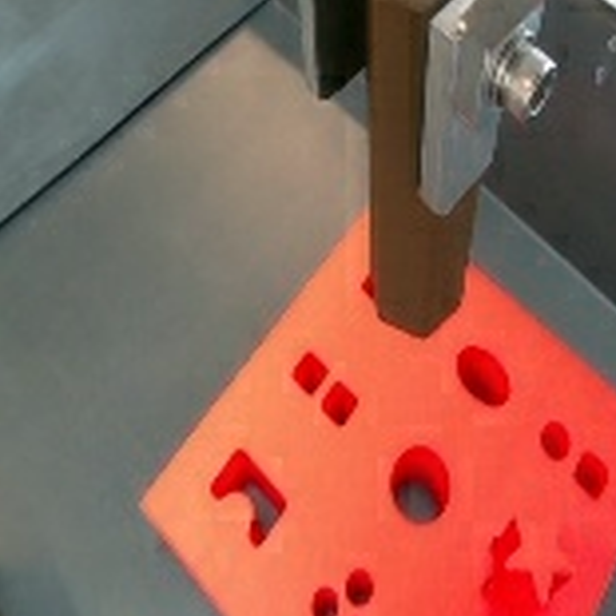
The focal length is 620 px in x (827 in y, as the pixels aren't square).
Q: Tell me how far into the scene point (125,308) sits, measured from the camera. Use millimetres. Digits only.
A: 490
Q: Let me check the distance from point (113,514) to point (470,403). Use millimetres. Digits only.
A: 242
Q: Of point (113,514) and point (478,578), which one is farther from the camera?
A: point (113,514)
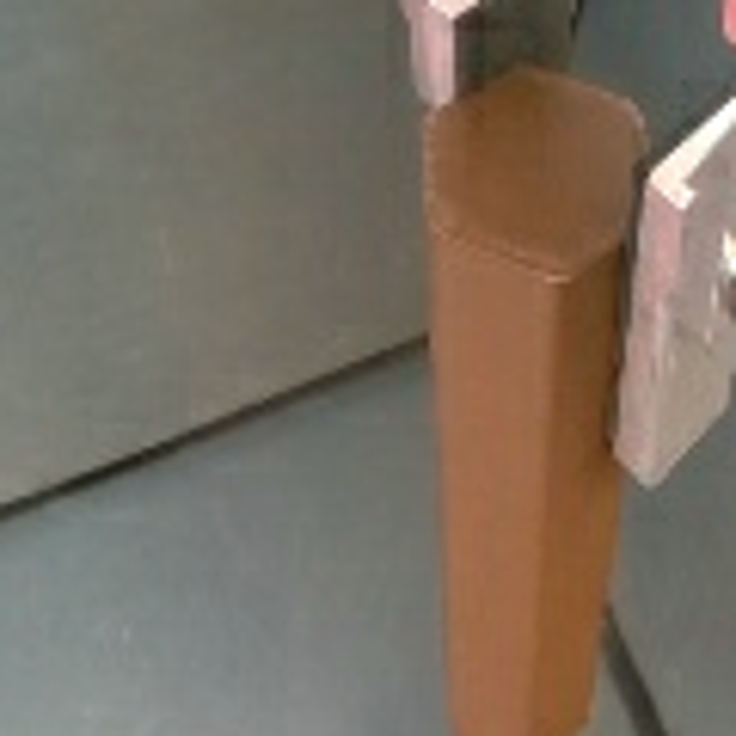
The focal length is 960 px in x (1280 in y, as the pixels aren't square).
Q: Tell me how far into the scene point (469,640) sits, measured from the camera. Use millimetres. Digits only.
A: 175
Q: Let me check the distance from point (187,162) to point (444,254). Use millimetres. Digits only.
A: 209
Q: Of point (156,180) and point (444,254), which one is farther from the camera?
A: point (156,180)
